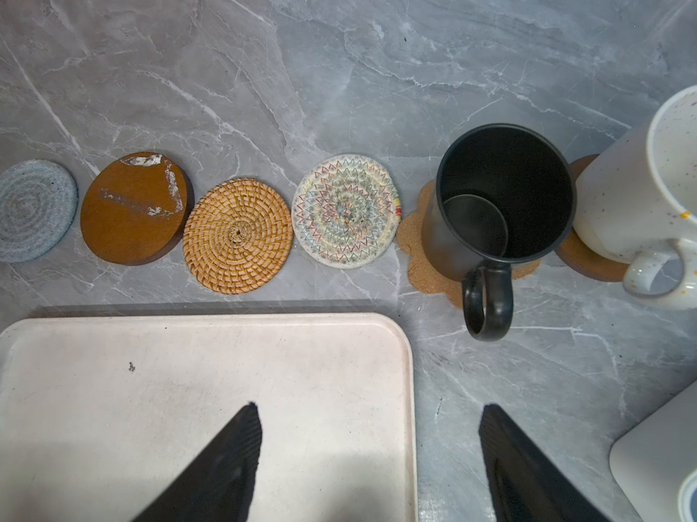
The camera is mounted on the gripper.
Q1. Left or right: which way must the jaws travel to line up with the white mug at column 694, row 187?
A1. right

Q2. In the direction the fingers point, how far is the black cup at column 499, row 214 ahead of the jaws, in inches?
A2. 7.2

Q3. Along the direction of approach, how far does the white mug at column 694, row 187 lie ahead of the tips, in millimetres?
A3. 152

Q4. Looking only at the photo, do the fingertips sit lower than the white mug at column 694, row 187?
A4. yes

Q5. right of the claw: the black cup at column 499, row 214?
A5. yes

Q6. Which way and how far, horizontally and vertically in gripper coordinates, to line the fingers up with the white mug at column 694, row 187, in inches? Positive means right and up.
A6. [9.5, 1.2]

